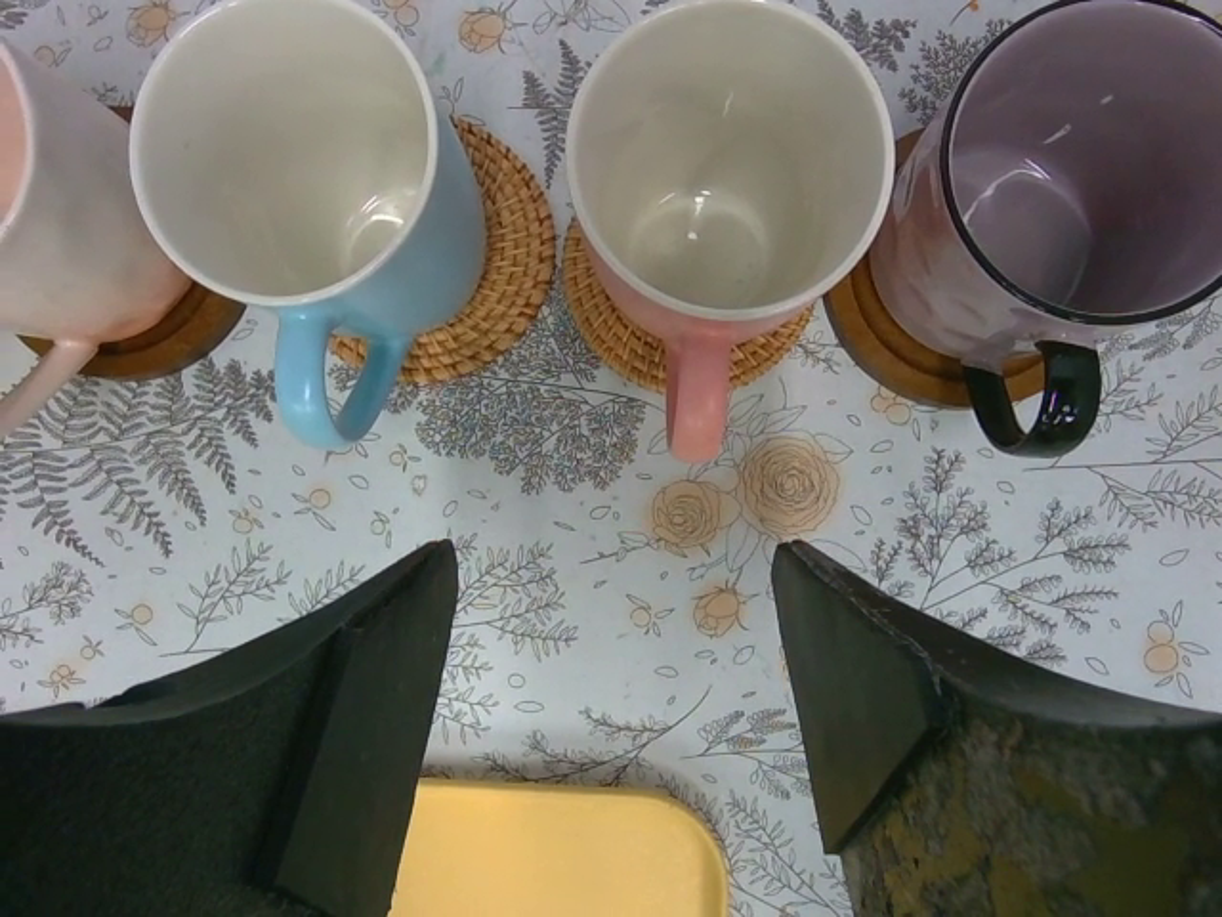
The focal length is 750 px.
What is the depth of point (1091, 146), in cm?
24.9
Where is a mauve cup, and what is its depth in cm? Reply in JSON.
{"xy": [1070, 163], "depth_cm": 26.1}
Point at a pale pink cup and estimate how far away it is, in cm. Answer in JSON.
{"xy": [48, 220], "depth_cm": 21.6}
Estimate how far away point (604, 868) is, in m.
0.29
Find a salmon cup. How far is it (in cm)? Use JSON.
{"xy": [726, 153], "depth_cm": 25.5}
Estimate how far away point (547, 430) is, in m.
0.30
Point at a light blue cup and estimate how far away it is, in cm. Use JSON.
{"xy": [287, 144], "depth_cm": 23.9}
